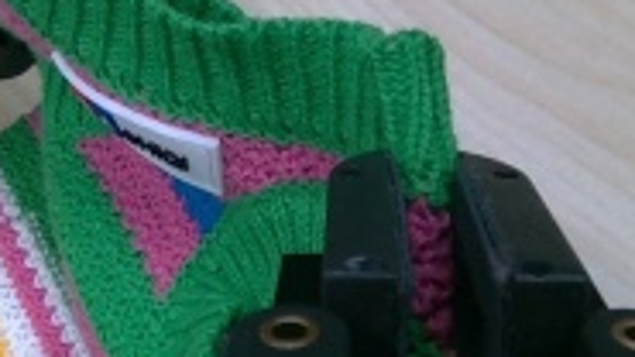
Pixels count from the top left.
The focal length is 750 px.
<question>What's the distance from my viewpoint to the surface at x=70, y=156? Answer in cm. Roughly is fine. Say it as you would aloud.</question>
<answer>Nineteen centimetres.</answer>
<question>Can you measure the surface at x=29, y=248 to the surface at x=104, y=200? Answer in cm. Roughly is fine. Say it as you would aloud.</question>
<answer>Three centimetres.</answer>
<question>camera to the surface at x=29, y=248 distance pls
Answer in cm. Roughly is fine. Say it as you would aloud.</question>
<answer>Twenty centimetres.</answer>
<question>Can you tell how much farther the camera is from the surface at x=554, y=22 than from the surface at x=441, y=180? Answer in cm. Roughly is fine. Say it as you would aloud.</question>
<answer>Twelve centimetres.</answer>
<question>How far into the scene is the surface at x=104, y=341, counting from the camera? Answer in cm. Roughly is fine. Say it as you would aloud.</question>
<answer>Eighteen centimetres.</answer>
